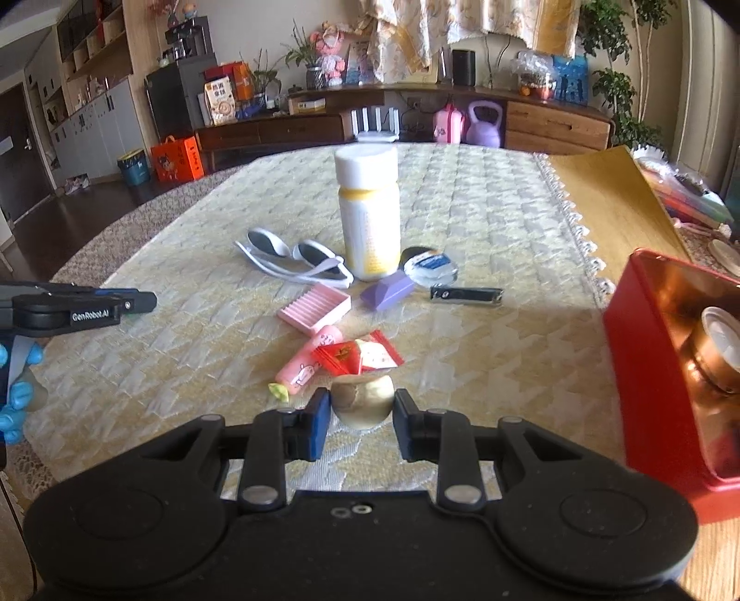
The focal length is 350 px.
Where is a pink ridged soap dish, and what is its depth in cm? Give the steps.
Position in the image: (314, 308)
Endpoints: (293, 326), (342, 291)
Apparent size = √((342 − 293)² + (326 − 291)²) = 60 px
True size ≈ 4.6 cm
Distance = focal length × true size / apparent size = 350 × 4.6 / 60 = 26.8 cm
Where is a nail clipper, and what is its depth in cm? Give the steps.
Position in the image: (465, 295)
Endpoints: (429, 293), (502, 296)
Apparent size = √((502 − 429)² + (296 − 293)²) = 73 px
True size ≈ 5.6 cm
Distance = focal length × true size / apparent size = 350 × 5.6 / 73 = 26.8 cm
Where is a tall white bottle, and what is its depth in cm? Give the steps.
Position in the image: (369, 212)
Endpoints: (340, 214), (400, 210)
Apparent size = √((400 − 340)² + (214 − 210)²) = 60 px
True size ≈ 4.4 cm
Distance = focal length × true size / apparent size = 350 × 4.4 / 60 = 25.7 cm
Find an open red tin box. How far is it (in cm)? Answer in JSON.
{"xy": [656, 370], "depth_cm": 13.6}
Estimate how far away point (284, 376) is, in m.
0.20
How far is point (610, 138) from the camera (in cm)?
109.6
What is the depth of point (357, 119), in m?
1.68
